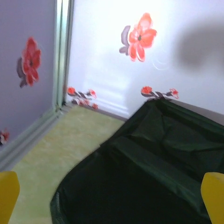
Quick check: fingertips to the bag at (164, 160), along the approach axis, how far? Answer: 20 cm.
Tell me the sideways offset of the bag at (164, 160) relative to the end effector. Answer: Right 11 cm.
